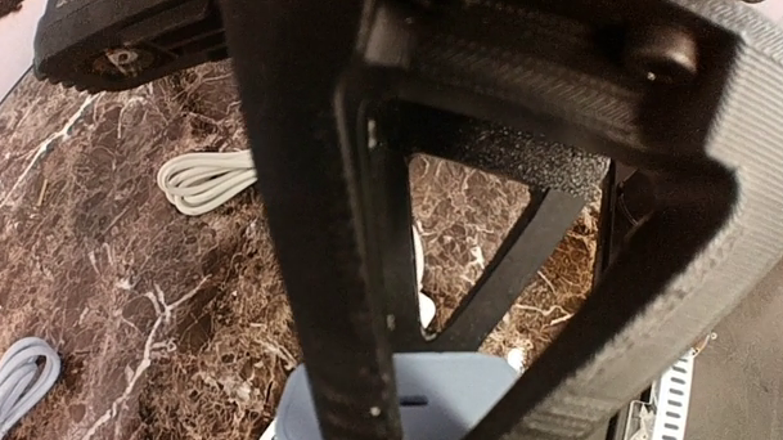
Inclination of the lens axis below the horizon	62°
